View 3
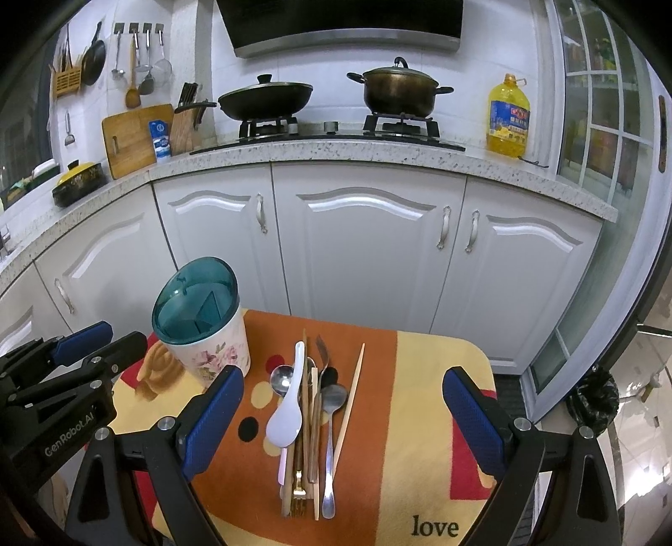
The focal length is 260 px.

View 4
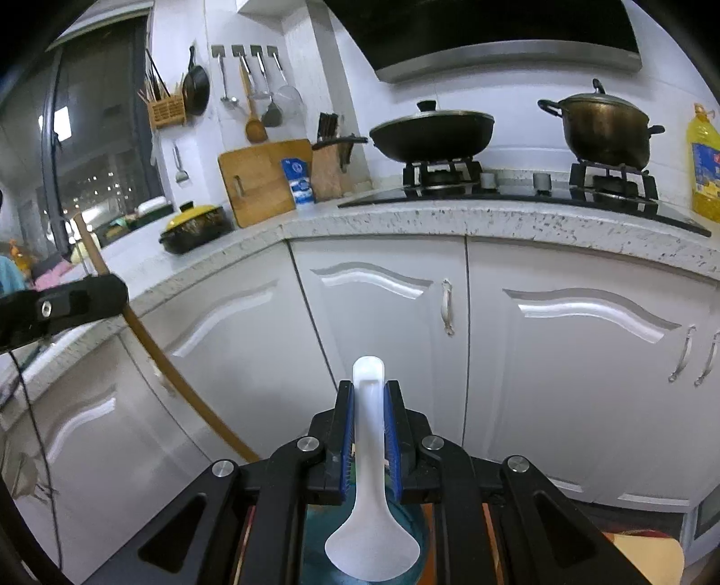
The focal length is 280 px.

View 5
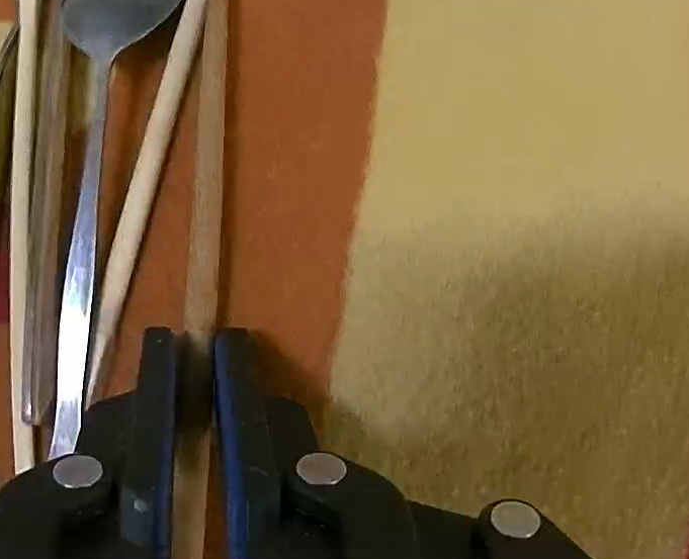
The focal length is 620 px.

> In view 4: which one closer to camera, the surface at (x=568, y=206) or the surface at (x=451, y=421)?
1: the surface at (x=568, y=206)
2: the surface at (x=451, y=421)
1
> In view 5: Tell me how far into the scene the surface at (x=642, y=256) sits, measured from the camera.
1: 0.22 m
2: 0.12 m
2
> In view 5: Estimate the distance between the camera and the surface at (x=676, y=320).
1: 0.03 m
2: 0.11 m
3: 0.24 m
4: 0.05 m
2
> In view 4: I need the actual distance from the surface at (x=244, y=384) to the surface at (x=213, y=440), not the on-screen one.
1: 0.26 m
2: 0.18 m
2
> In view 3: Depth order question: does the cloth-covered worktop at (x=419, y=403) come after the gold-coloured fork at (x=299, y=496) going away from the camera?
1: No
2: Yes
2
